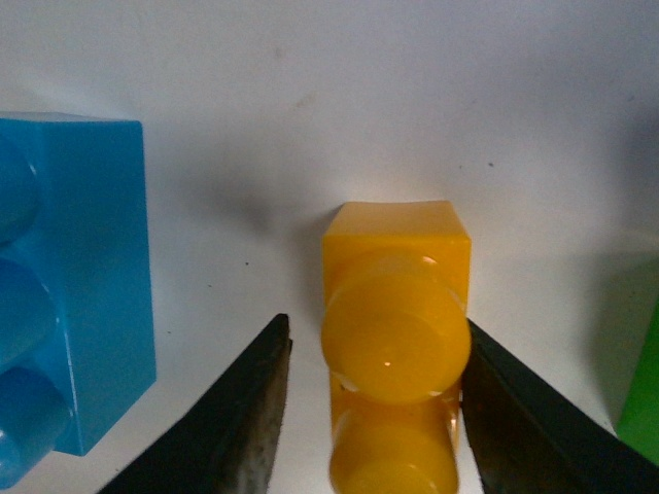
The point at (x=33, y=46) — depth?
~12.5 centimetres
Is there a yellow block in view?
Yes
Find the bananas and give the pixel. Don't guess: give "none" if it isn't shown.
none
